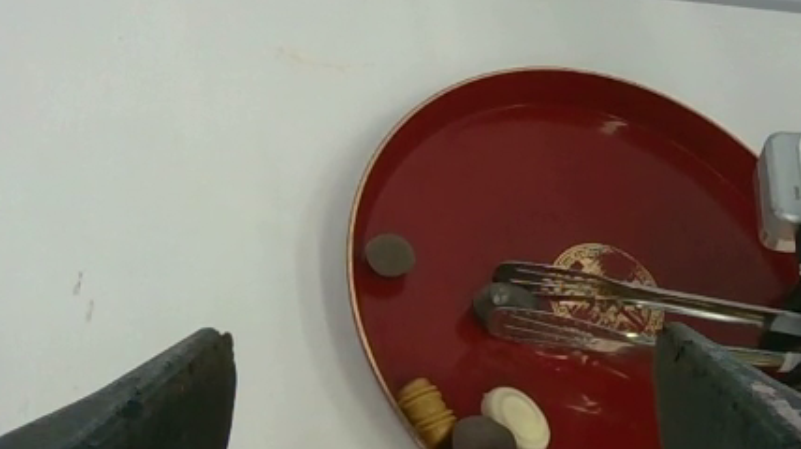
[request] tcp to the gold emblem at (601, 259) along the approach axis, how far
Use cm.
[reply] 21.0 cm.
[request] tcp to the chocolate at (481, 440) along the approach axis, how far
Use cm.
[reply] 8.5 cm.
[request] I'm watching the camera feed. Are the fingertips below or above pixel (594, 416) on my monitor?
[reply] Above.
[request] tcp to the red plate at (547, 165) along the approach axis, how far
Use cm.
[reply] 26.9 cm.
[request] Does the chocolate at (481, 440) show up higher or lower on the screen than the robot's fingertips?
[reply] Lower.
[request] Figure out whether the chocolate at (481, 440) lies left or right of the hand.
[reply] Right.
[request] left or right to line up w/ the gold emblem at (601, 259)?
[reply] Right.
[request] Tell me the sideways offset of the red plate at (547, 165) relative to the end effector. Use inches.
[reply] Right by 2.4 in.
